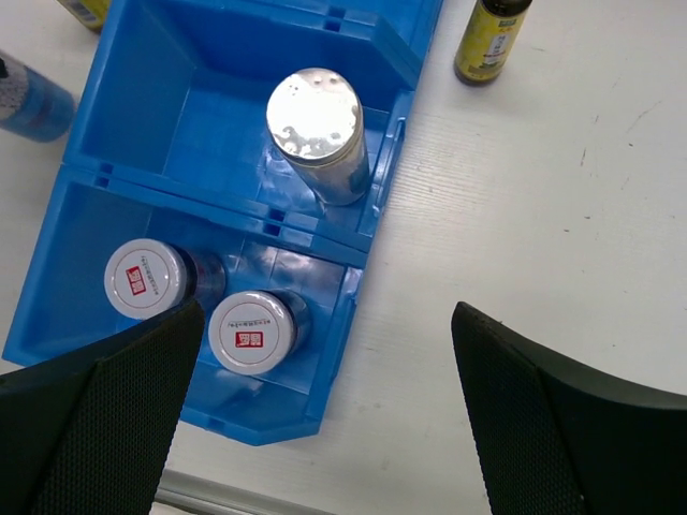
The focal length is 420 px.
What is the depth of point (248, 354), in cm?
30.2
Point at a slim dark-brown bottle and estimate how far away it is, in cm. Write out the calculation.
Location: (495, 24)
Edges: (465, 28), (511, 47)
Apparent span = sqrt((511 - 465)^2 + (47 - 28)^2) = 50 px
Physical span ≈ 4.0 cm
Distance from the camera = focal length * physical span / apparent span = 420 * 4.0 / 50 = 33.6 cm
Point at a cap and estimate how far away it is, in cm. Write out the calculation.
Location: (146, 274)
Edges: (107, 296), (182, 258)
Apparent span = sqrt((182 - 107)^2 + (296 - 258)^2) = 84 px
Physical span ≈ 6.3 cm
Distance from the camera = focal length * physical span / apparent span = 420 * 6.3 / 84 = 31.5 cm
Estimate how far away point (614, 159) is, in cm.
37.8
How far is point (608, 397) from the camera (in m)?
0.07
